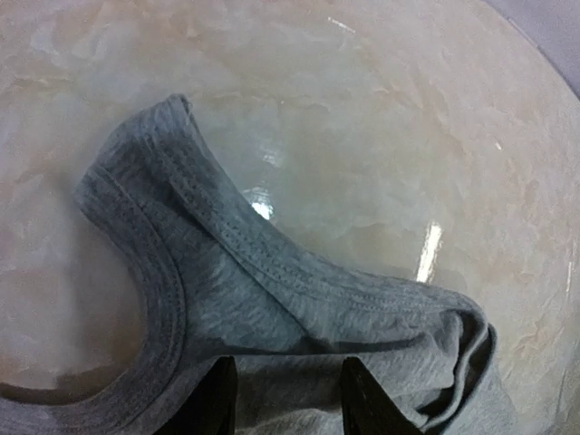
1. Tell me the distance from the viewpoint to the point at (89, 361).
93 mm
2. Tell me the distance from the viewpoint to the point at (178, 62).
102 mm
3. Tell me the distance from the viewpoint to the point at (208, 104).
106 mm
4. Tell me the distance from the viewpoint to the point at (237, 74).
108 mm
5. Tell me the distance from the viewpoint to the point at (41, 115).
89 mm
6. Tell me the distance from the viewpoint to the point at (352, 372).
81 mm
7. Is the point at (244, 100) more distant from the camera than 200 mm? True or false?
false
